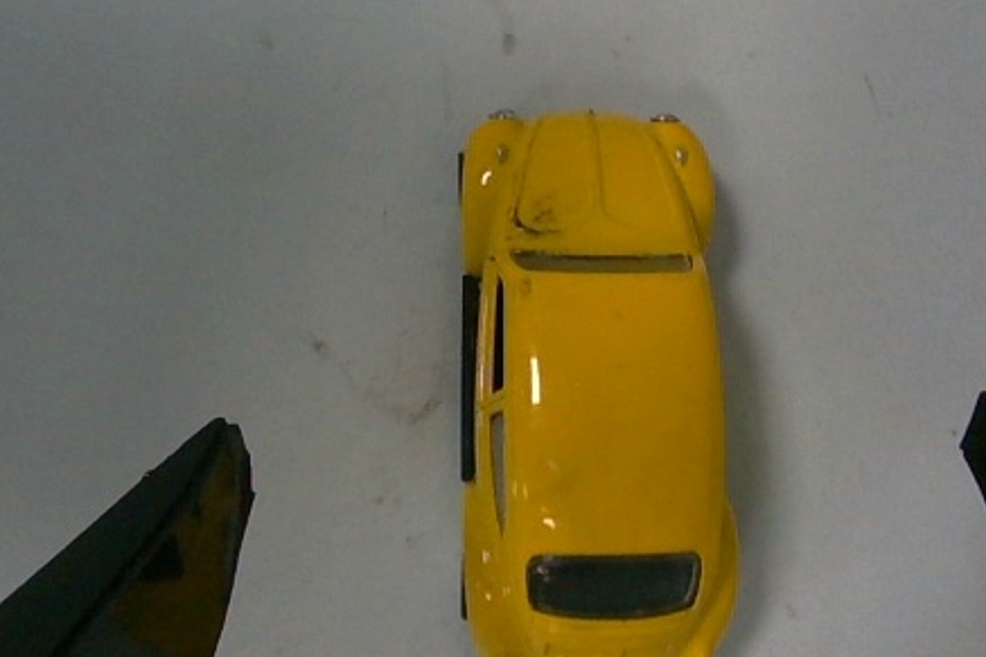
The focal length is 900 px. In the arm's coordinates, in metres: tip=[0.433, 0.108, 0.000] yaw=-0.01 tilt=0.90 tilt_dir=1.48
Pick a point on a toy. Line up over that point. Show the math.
Toy: pixel (599, 558)
Where the gripper would land: (524, 461)
Gap right in the picture: about 0.012 m
Gap up in the picture: about -0.013 m
Picture right, in the arm's axes = (cos(yaw), sin(yaw)) = (cos(-0.01), sin(-0.01)) = (1.000, -0.010)
Picture up, in the arm's axes = (-sin(yaw), cos(yaw)) = (0.010, 1.000)
Move = gap right * picture right + gap up * picture up = 0.012 * (1.000, -0.010) + (-0.013) * (0.010, 1.000) = (0.012, -0.013) m
Target = tip + move = (0.433, 0.108) + (0.012, -0.013) = (0.445, 0.095) m
Length of the move = sqrt(0.012^2 + (-0.013)^2) = 0.018 m
Lined up before the move (within 0.02 m)? 0.018 < 0.02, so yes
